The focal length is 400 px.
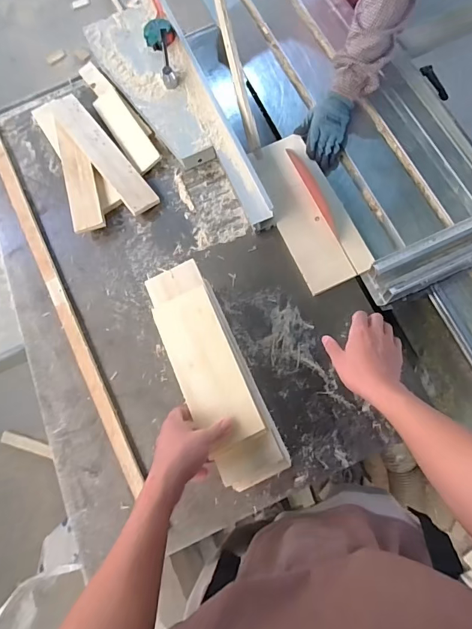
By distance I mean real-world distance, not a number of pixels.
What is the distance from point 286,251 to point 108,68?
0.564 m

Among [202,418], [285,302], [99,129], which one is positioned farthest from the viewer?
[99,129]

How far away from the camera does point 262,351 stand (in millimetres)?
739

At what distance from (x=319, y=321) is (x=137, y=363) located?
341 millimetres

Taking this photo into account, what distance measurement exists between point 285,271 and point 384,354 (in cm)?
26.3

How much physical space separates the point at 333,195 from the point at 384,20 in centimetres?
33.7

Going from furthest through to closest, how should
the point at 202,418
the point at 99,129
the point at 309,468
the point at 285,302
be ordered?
the point at 99,129
the point at 285,302
the point at 309,468
the point at 202,418

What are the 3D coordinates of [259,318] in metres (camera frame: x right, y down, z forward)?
(0.047, 0.006, 0.758)

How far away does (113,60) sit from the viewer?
0.852m

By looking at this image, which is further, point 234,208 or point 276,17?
point 276,17

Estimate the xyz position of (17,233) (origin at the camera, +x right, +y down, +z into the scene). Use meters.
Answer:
(-0.437, -0.166, 0.830)

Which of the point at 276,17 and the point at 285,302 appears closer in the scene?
the point at 285,302

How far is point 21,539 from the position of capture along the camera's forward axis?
125.3cm

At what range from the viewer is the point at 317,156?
79.9cm

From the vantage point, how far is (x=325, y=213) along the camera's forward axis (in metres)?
0.766

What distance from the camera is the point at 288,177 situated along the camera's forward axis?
795mm

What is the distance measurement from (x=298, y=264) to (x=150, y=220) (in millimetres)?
316

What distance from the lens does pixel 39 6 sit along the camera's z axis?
177.5 cm

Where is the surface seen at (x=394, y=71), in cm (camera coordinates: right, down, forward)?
(35.2, -53.9, 83.4)

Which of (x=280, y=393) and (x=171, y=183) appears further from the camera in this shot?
(x=171, y=183)

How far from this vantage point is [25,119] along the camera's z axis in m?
0.894

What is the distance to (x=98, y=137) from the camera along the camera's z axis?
0.818m

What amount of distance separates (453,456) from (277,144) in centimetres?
65.4
